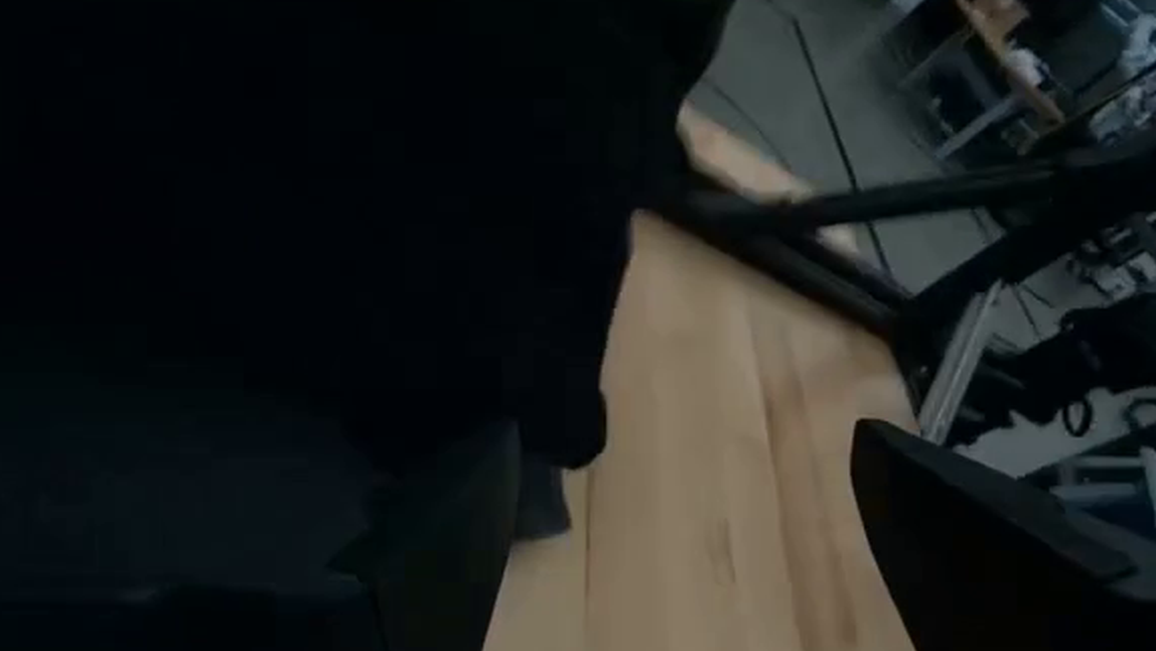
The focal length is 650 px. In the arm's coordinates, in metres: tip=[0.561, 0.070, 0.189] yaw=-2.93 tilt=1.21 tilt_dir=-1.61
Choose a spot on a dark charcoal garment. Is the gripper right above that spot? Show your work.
Dark charcoal garment: at (329, 162)
Where the gripper would land: below the image
Offset right in the image ≈ -0.077 m
Offset up in the image ≈ 0.084 m
Image right, in the arm's axes = (cos(yaw), sin(yaw)) = (cos(-2.93), sin(-2.93)) = (-0.978, -0.210)
Image up, in the arm's axes = (-sin(yaw), cos(yaw)) = (0.210, -0.978)
Move = offset right × image right + offset up × image up = -0.077 × (-0.978, -0.210) + 0.084 × (0.210, -0.978) = (0.093, -0.066) m
New position = tip + move = (0.561, 0.070) + (0.093, -0.066) = (0.654, 0.004) m
Distance to move = √(0.093² + (-0.066)²) = 0.114 m
Lined up (within 0.02 m)? 0.114 ≥ 0.02, so no
